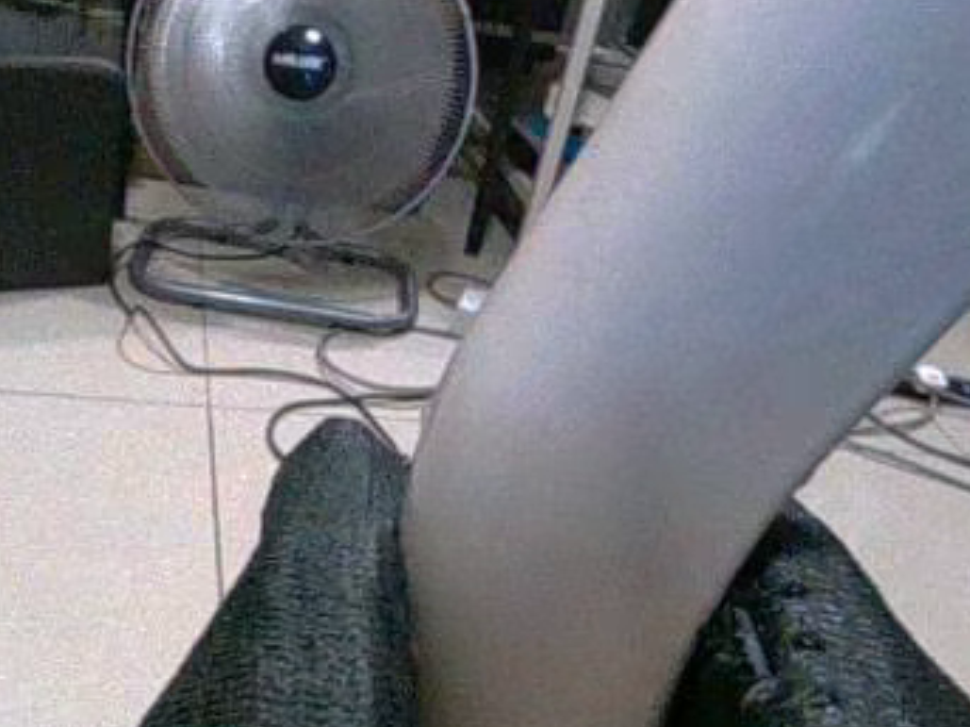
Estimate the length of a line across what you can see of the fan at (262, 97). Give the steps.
Physical span ≈ 39.8 cm
Edge pixels: (131, 77), (464, 128)
Apparent span = √((464 − 131)² + (128 − 77)²) = 337 px
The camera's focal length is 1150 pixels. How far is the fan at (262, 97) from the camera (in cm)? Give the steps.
Distance = focal length × physical span ÷ apparent span = 1150 × 39.8 ÷ 337 = 135.8 cm
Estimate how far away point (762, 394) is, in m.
0.065
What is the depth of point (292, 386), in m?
1.306
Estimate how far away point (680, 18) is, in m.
0.070
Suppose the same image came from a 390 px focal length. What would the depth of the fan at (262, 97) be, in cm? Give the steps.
Distance = focal length × physical span ÷ apparent span = 390 × 39.8 ÷ 337 = 46.1 cm
